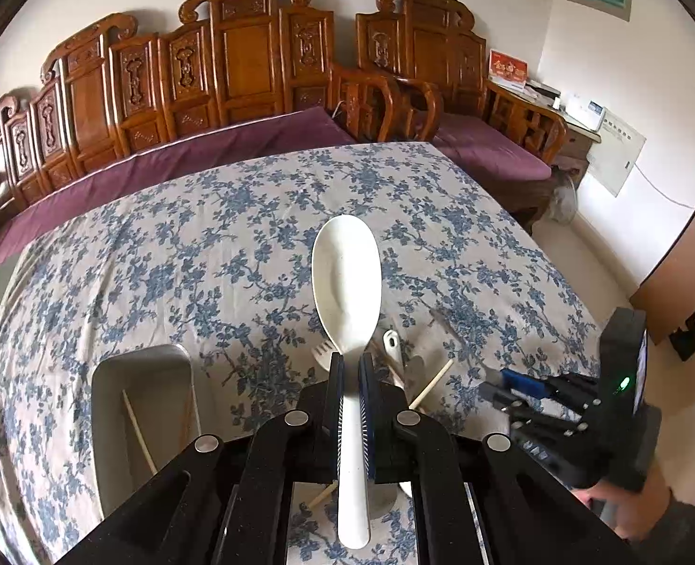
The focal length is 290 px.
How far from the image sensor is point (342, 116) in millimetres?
948

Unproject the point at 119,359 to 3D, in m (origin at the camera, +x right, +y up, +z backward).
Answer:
(-0.223, -0.073, -0.211)

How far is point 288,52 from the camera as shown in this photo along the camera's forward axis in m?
0.86

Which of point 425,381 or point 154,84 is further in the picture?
point 154,84

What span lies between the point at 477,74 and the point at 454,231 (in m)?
1.30

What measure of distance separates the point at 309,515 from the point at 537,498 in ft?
0.73

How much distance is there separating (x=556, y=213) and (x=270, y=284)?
5.602 feet

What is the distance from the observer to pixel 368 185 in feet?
1.61

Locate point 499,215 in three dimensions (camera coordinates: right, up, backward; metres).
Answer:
(0.278, 0.125, -0.471)

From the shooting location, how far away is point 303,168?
1.701ft

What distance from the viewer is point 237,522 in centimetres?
4.0

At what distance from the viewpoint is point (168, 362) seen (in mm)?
236

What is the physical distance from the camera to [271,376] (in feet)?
0.89

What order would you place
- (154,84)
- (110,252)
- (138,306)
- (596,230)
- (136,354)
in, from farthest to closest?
(596,230)
(154,84)
(110,252)
(138,306)
(136,354)

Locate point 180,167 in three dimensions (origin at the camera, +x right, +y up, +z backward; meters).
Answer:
(-0.521, 0.361, -0.748)

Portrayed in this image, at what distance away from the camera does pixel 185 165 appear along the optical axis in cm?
75.6

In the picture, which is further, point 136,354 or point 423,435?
point 136,354

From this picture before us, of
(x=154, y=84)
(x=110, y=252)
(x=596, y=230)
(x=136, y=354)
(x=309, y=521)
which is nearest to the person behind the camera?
(x=309, y=521)

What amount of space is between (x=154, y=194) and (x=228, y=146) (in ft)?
1.49

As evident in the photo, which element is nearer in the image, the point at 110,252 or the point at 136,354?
the point at 136,354

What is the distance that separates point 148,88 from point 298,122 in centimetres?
65.8

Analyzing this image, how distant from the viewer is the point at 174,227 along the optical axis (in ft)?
1.32

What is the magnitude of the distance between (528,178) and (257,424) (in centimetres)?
111.6
